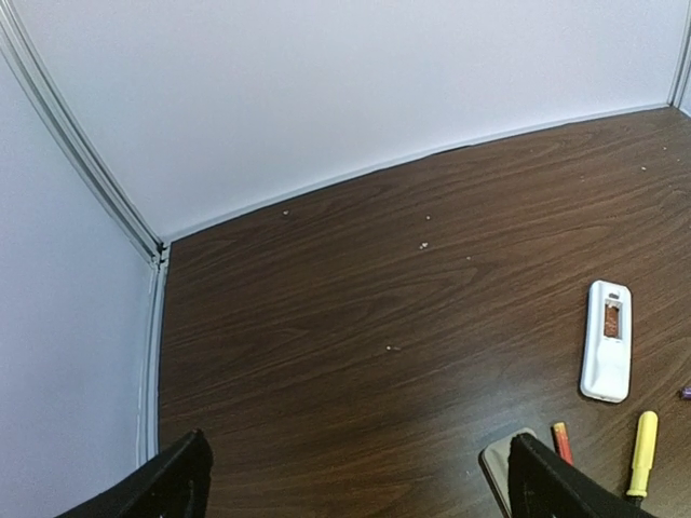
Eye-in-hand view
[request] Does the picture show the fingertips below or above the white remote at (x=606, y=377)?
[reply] below
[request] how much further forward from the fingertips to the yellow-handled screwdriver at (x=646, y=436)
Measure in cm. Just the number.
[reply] 9
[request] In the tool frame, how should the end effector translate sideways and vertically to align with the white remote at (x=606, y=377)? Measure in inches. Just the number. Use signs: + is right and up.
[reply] [9, -5]
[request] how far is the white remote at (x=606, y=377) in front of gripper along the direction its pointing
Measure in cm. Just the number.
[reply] 15
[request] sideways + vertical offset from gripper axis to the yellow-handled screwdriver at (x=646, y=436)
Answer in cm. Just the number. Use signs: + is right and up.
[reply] [26, -14]
